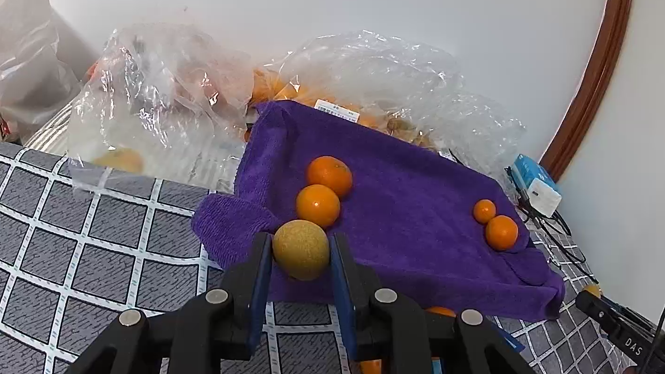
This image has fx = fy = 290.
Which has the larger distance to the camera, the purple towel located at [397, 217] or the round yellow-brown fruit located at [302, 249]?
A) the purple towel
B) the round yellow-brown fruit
A
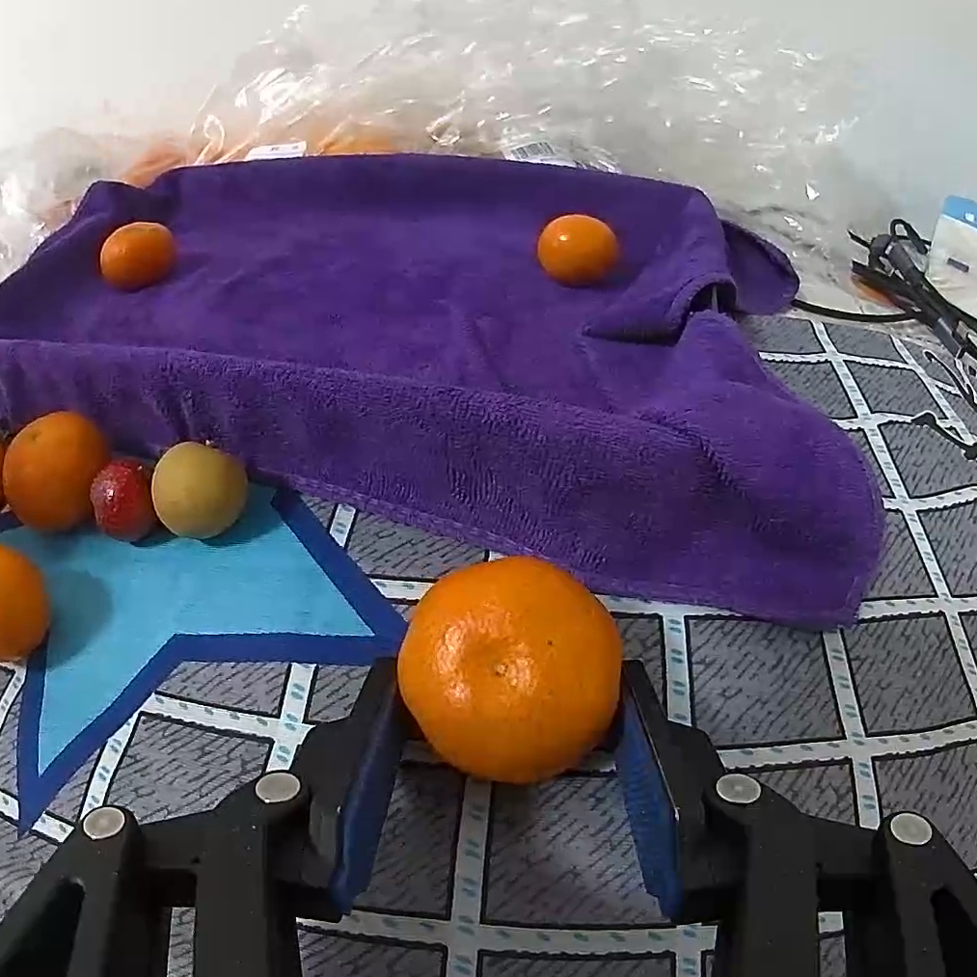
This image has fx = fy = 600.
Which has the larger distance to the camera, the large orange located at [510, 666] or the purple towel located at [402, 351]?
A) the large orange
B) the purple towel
B
